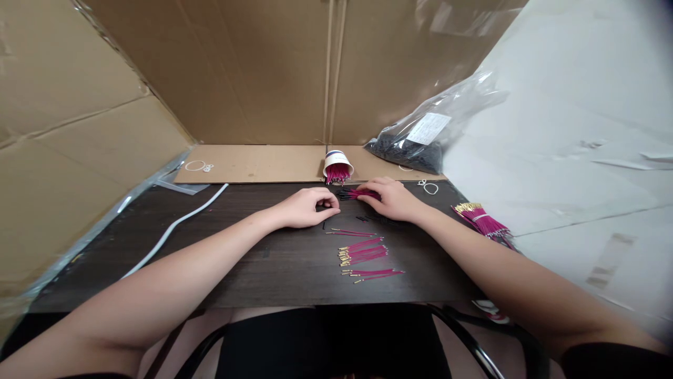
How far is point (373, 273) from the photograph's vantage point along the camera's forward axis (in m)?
0.278

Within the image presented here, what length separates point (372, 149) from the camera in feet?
1.637

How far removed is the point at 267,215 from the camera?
0.945 feet

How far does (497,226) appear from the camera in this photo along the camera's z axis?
329 mm

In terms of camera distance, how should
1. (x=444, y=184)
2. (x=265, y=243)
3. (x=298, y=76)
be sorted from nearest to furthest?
(x=265, y=243) < (x=298, y=76) < (x=444, y=184)

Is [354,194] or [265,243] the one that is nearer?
[265,243]

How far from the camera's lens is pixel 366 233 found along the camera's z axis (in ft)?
1.098

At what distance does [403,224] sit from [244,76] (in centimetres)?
52.3

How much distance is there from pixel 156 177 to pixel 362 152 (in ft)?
1.826

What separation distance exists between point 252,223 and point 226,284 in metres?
0.130

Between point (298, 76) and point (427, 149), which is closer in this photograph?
point (298, 76)

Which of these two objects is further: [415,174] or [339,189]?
[415,174]

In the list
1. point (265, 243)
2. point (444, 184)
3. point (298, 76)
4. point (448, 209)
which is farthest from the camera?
point (444, 184)

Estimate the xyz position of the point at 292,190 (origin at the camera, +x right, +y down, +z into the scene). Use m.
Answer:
(-0.093, -0.002, 0.412)

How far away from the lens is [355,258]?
29.5 cm

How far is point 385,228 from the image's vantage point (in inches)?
13.54

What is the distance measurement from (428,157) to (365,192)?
20.9 centimetres

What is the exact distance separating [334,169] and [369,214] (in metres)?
0.171

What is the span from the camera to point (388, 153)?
0.461 meters

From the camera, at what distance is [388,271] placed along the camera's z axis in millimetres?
282

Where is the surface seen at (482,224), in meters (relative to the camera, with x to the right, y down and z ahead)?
(0.317, 0.093, 0.348)

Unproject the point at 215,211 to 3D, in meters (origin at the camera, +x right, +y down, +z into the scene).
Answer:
(-0.244, 0.059, 0.354)

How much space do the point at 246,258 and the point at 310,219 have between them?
0.459ft
